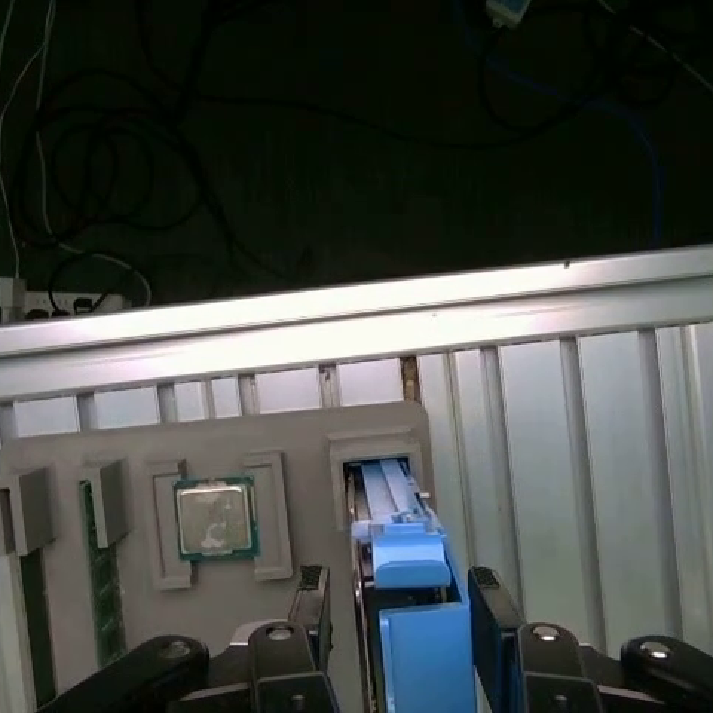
Prompt: would the processor chip at (213, 508) be more than 7 centimetres across
(yes/no)
Response: No.

Prompt: Camera-to-processor chip at (213, 508) range? No need to be exact. Spell it out.
Response: Twenty-seven centimetres.

